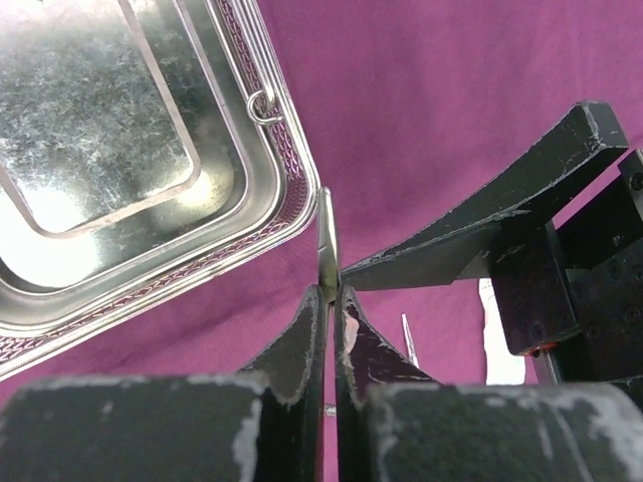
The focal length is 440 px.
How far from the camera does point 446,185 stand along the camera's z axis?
357mm

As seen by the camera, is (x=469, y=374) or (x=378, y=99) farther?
(x=469, y=374)

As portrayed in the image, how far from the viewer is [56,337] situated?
0.626ft

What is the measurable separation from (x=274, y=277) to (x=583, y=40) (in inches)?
15.14

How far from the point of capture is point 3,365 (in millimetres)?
182

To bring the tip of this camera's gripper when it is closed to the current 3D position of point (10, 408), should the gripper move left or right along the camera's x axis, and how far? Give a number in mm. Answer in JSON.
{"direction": "left", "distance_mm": 27}

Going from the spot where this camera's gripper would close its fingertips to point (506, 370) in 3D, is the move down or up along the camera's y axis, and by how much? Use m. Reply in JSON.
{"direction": "down", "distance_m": 0.107}

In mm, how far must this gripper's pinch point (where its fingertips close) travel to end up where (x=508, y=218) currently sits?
72

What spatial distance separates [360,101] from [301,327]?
0.792 ft

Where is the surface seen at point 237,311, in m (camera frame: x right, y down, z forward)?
(-0.055, 0.047, 0.288)

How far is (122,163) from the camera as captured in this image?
24.3cm

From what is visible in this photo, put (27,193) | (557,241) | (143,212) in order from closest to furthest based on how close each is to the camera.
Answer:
1. (557,241)
2. (27,193)
3. (143,212)

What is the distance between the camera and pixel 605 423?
31 mm

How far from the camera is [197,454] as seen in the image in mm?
31

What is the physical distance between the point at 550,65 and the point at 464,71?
0.111 metres

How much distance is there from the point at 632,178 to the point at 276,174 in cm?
16.5

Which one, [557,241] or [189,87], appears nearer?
[557,241]

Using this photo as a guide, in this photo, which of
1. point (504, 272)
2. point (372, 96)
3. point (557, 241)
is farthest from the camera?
point (372, 96)

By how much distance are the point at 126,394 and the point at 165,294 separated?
18.1 centimetres

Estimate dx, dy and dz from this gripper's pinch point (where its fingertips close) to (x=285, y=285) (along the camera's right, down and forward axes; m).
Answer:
(-0.028, 0.012, 0.152)

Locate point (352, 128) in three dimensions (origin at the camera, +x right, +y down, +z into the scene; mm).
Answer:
(22, -81, 311)

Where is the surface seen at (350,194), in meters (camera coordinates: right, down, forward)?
(0.021, -0.034, 0.316)

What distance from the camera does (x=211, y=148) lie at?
26.5 centimetres

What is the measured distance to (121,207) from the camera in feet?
0.809

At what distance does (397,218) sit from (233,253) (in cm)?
16.0

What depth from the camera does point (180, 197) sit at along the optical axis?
0.260 m

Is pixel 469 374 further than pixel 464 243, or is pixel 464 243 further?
pixel 469 374
